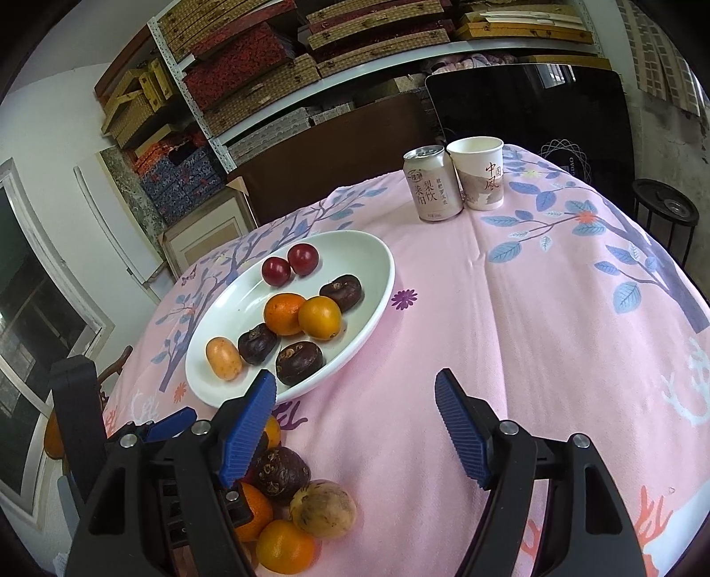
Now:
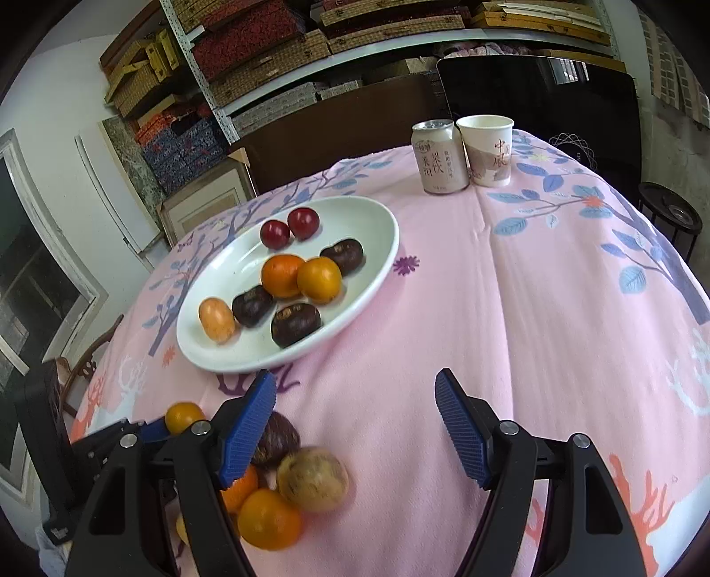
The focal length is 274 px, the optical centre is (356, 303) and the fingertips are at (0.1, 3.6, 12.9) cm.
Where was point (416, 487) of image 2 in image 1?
[419, 513]
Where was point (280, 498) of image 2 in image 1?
[294, 528]
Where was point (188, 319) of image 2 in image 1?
[196, 357]
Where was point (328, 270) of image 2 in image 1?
[327, 309]
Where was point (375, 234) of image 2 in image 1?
[372, 269]
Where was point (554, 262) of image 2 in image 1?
[548, 286]
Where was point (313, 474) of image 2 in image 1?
[323, 506]
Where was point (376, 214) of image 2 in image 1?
[372, 248]
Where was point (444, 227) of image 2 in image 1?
[440, 257]
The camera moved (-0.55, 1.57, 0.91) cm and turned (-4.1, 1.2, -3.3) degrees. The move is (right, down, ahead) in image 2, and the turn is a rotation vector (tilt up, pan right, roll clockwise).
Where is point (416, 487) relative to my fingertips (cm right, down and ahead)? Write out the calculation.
Same point in image 1: (419, 513)
Lens distortion: too large to triangulate
Depth ≈ 12.3 cm
Right of the camera ≈ 3.3 cm
Down from the camera ≈ 10.1 cm
Offset = (right, down, depth) − fingertips = (3.3, 10.1, 12.3) − (0.1, 3.6, 12.9) = (3.2, 6.5, -0.6) cm
If I closed now, would that point be between the fingertips? no
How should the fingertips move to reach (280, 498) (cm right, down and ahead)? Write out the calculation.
Same point in image 1: (294, 528)
Lens distortion: too large to triangulate
Depth ≈ 12.1 cm
Right of the camera ≈ -4.3 cm
Down from the camera ≈ 11.0 cm
Offset = (right, down, depth) − fingertips = (-4.3, 11.0, 12.1) − (0.1, 3.6, 12.9) = (-4.4, 7.4, -0.8) cm
If I closed now, would that point be between the fingertips? no
